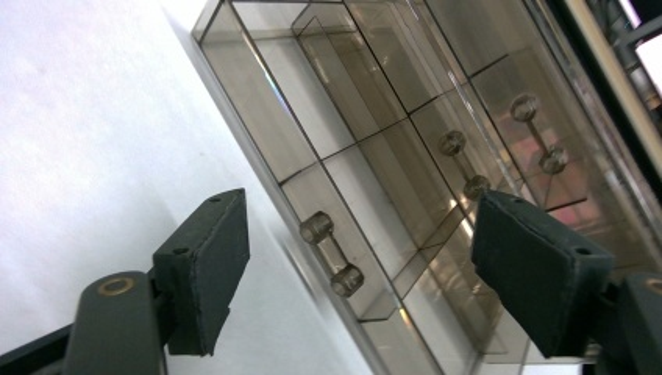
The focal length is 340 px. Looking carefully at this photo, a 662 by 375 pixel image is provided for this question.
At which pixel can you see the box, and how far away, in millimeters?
(375,157), 197 millimeters

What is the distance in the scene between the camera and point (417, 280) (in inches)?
7.64

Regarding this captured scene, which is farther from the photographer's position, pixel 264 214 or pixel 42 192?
pixel 264 214

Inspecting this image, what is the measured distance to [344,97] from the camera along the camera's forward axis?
195mm

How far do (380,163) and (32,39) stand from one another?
15.6cm

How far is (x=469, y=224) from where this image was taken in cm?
18.1

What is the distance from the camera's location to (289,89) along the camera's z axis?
181 millimetres

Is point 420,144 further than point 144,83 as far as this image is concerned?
Yes

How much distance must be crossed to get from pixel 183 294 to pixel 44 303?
2.08 inches

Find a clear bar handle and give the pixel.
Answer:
[331,253]

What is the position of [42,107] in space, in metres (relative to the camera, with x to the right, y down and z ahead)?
(-0.088, -0.025, 0.103)

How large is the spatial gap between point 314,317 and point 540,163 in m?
0.12

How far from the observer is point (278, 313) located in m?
0.13

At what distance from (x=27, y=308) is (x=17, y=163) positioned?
4.0cm

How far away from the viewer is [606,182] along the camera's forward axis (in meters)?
0.14

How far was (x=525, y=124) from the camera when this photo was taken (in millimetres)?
147

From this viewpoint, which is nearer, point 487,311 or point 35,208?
point 35,208

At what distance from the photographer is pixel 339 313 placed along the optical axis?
15.0cm

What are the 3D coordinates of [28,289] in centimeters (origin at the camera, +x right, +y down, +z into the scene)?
(-7.7, 2.6, 8.7)
